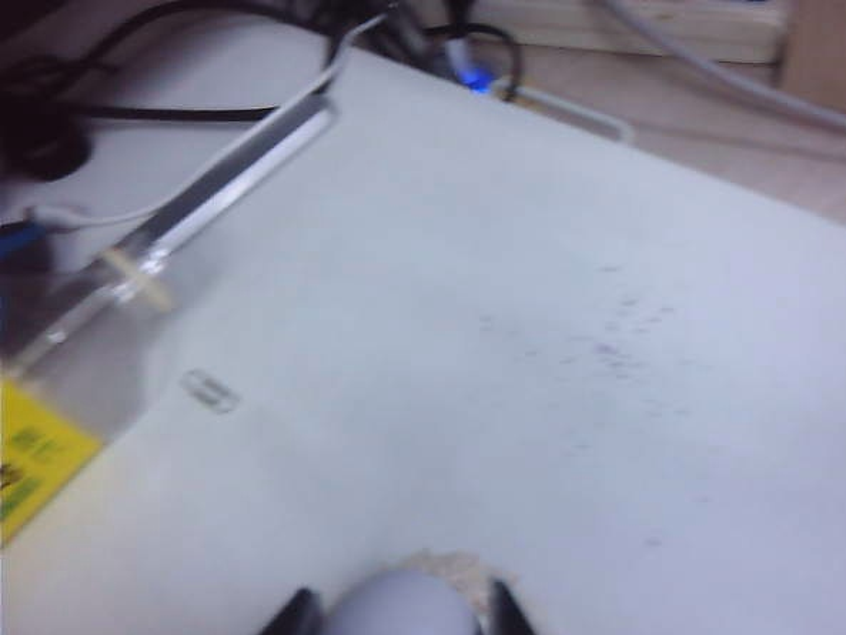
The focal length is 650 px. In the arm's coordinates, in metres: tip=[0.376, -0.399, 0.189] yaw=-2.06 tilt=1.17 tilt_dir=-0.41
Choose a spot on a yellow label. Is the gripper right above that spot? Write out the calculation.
Yellow label: at (46, 448)
Spot straight below the gripper: (405, 604)
Offset right in the picture: about -0.145 m
Offset up in the picture: about 0.073 m
Picture right, in the arm's axes = (cos(yaw), sin(yaw)) = (cos(-2.06), sin(-2.06)) = (-0.470, -0.883)
Picture up, in the arm's axes = (-sin(yaw), cos(yaw)) = (0.883, -0.470)
Move = offset right * picture right + offset up * picture up = -0.145 * (-0.470, -0.883) + 0.073 * (0.883, -0.470) = (0.133, 0.094) m
Target = tip + move = (0.376, -0.399) + (0.133, 0.094) = (0.509, -0.305) m
Distance to move = sqrt(0.133^2 + 0.094^2) = 0.163 m
Lined up (within 0.02 m)? 0.163 >= 0.02, so no
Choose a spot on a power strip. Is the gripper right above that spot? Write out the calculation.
Power strip: at (728, 29)
Spot straight below the gripper: (405, 604)
Offset right in the picture: about 0.136 m
Offset up in the picture: about 0.350 m
Picture right, in the arm's axes = (cos(yaw), sin(yaw)) = (cos(-2.06), sin(-2.06)) = (-0.470, -0.883)
Picture up, in the arm's axes = (-sin(yaw), cos(yaw)) = (0.883, -0.470)
Move = offset right * picture right + offset up * picture up = 0.136 * (-0.470, -0.883) + 0.350 * (0.883, -0.470) = (0.245, -0.285) m
Target = tip + move = (0.376, -0.399) + (0.245, -0.285) = (0.621, -0.684) m
Distance to move = sqrt(0.245^2 + (-0.285)^2) = 0.376 m
Lined up (within 0.02 m)? 0.376 >= 0.02, so no
